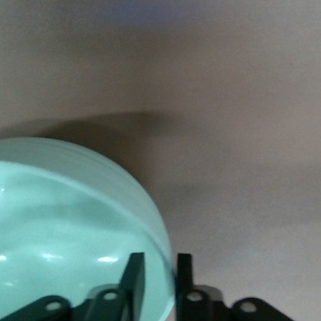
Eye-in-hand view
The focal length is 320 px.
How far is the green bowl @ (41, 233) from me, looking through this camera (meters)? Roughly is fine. 0.19
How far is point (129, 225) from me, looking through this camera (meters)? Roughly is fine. 0.19
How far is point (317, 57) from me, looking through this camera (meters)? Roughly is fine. 0.14
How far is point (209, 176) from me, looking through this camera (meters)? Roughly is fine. 0.18
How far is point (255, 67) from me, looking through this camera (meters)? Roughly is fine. 0.14
